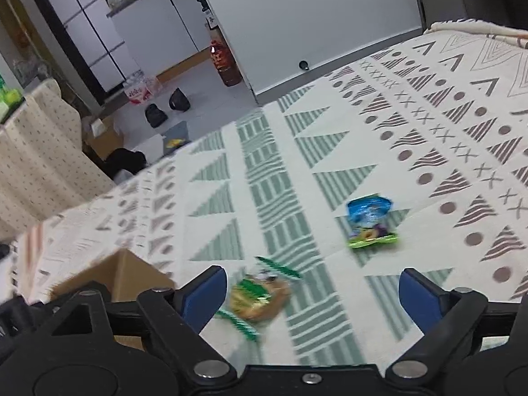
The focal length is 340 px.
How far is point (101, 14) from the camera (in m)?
2.356
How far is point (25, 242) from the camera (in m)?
0.579
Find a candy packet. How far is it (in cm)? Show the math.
Location: (368, 212)
Endpoints: (365, 196), (373, 243)
Size in pixels = sqrt((373 - 365)**2 + (243 - 196)**2) = 48 px
Real size ~ 4.8 cm
Distance = focal length * real size / size in pixels = 340 * 4.8 / 48 = 34.0 cm
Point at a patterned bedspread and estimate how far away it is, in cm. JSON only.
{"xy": [519, 167], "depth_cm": 31.6}
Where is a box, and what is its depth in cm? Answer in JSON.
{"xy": [110, 140], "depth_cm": 180.9}
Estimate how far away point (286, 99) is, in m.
0.584
